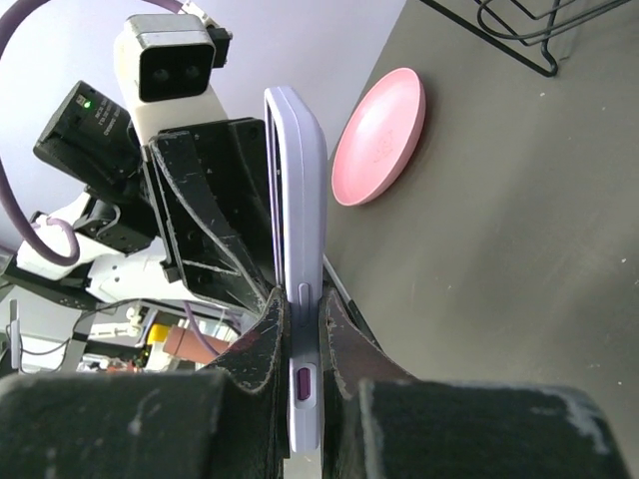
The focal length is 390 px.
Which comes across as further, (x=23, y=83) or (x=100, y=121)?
(x=23, y=83)

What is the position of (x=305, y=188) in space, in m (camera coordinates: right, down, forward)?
(-0.004, -0.015, 0.109)

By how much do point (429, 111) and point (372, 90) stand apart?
13.1 cm

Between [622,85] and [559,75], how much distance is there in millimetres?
60

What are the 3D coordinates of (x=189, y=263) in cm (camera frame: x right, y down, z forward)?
(-7.9, 1.3, 23.8)

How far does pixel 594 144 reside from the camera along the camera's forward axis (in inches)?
10.88

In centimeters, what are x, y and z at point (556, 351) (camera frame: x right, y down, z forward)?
(15.6, 7.2, 25.4)

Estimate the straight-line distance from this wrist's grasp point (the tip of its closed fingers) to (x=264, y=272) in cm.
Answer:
9.6

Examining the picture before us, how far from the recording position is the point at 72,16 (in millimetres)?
583

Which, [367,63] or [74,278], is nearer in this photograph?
[74,278]

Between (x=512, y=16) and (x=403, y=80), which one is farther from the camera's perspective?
(x=403, y=80)

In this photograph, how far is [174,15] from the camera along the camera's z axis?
0.21 metres

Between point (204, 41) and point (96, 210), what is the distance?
0.675ft

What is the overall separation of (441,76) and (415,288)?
0.892 feet

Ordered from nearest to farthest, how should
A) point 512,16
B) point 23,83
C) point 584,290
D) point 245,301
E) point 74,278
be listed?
point 245,301, point 584,290, point 512,16, point 74,278, point 23,83

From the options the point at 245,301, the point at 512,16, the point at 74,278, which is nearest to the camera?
the point at 245,301

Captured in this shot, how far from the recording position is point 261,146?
24.0 centimetres

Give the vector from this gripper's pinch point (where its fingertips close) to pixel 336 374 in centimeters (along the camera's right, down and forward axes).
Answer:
(0.7, 0.4, -7.8)

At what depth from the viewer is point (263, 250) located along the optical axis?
0.795ft

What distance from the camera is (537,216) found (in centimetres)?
30.0

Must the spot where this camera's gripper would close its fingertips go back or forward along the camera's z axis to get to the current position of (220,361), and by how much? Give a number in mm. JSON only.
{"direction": "back", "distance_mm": 69}

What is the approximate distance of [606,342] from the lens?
0.754 feet

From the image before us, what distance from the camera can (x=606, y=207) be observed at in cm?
25.6

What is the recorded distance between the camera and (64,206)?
696 millimetres

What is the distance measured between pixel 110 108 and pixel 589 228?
1.111ft

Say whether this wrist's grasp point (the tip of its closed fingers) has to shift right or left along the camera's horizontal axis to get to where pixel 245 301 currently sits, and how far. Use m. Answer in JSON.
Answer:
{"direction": "left", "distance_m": 0.038}

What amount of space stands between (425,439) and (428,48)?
0.59m
